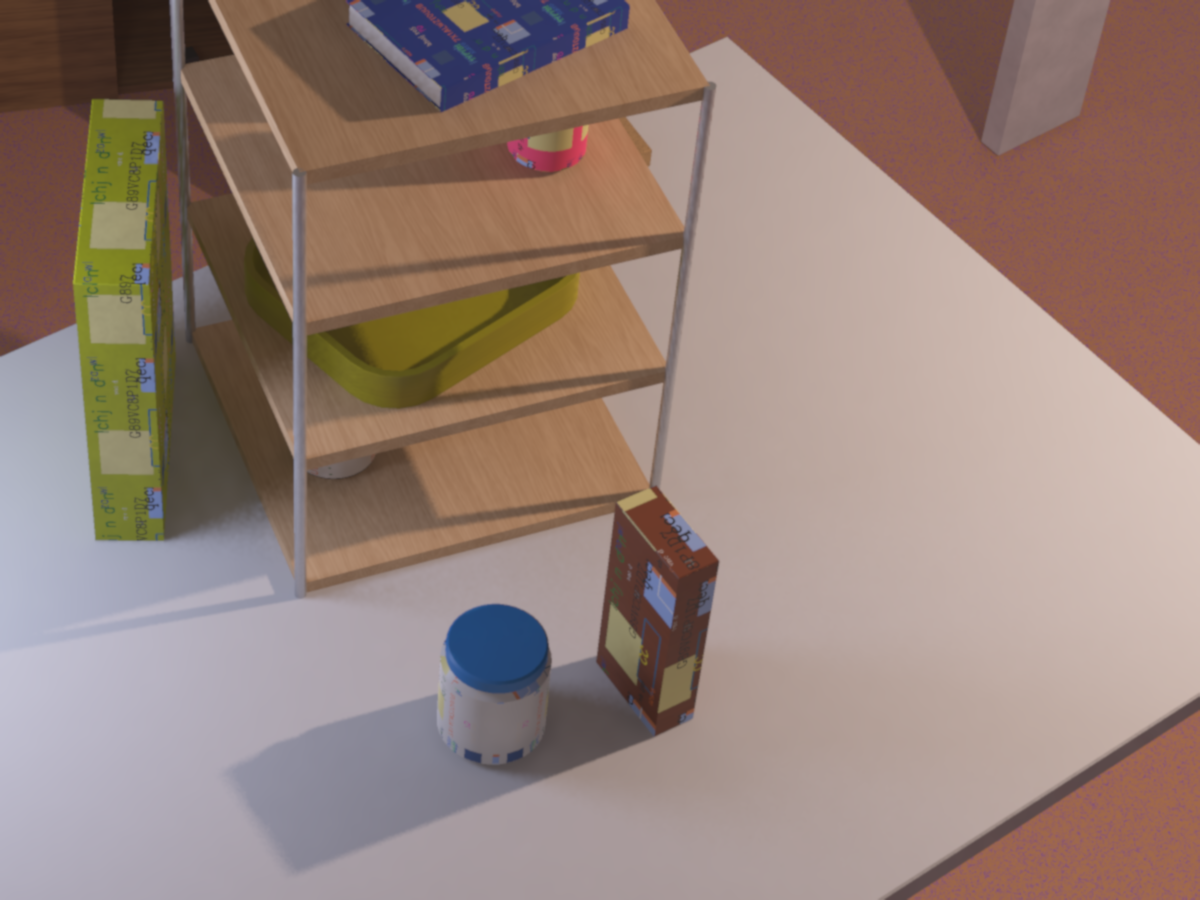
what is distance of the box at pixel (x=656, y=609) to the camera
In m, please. roughly 2.14 m
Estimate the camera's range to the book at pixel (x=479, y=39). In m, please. roughly 2.04 m
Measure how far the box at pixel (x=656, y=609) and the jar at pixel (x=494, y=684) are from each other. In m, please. roughly 0.14 m
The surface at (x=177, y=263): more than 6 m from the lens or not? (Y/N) N
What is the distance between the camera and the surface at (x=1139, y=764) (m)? roughly 3.38 m
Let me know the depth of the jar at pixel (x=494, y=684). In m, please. roughly 2.12 m
